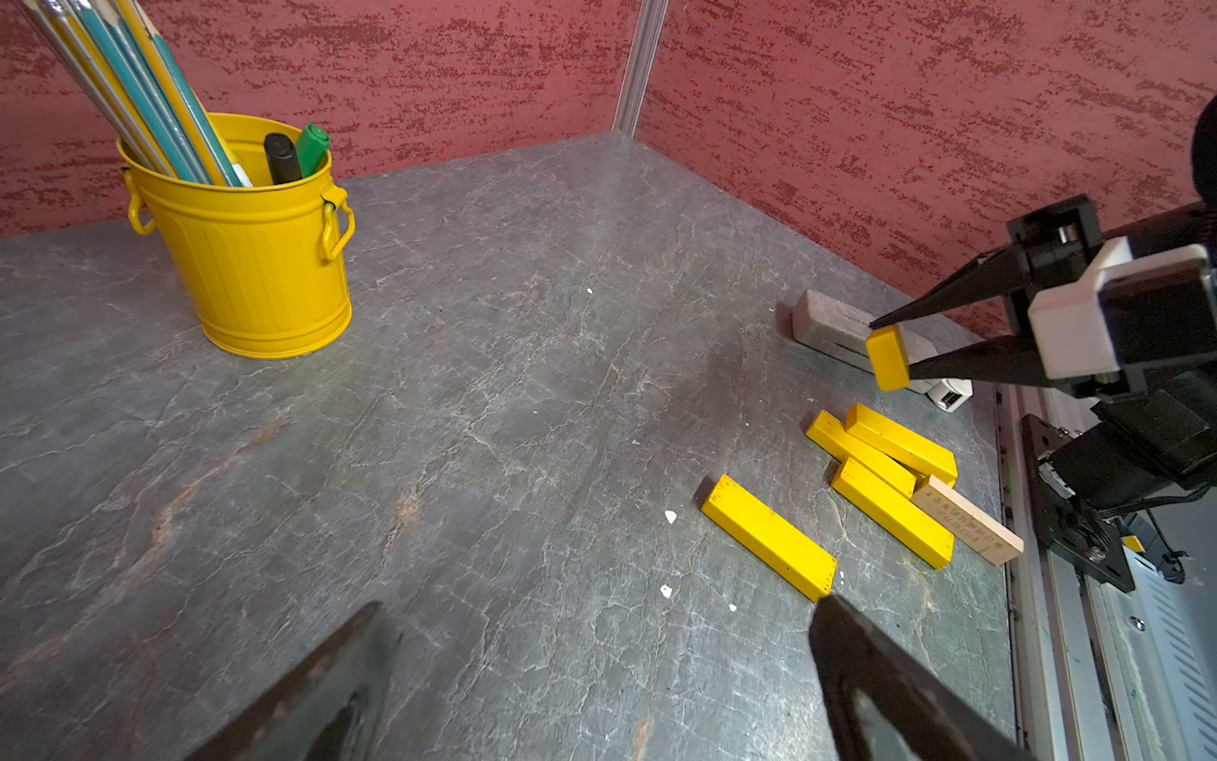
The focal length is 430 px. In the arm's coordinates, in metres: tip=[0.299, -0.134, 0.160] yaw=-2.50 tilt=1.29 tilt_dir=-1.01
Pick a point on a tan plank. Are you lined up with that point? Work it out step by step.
Tan plank: pixel (973, 526)
Where the gripper would land if it went straight down: (527, 741)
Error right in the image ~ 0.353 m
Error up in the image ~ 0.140 m
Image right, in the arm's axes = (cos(yaw), sin(yaw)) = (cos(-2.50), sin(-2.50)) = (-0.801, -0.598)
Image up, in the arm's axes = (-sin(yaw), cos(yaw)) = (0.598, -0.801)
Move = error right * image right + error up * image up = 0.353 * (-0.801, -0.598) + 0.140 * (0.598, -0.801) = (-0.199, -0.323) m
Target = tip + move = (0.299, -0.134) + (-0.199, -0.323) = (0.100, -0.457) m
Length of the move = sqrt((-0.199)**2 + (-0.323)**2) = 0.379 m
Lined up (within 0.02 m)? 0.379 >= 0.02, so no
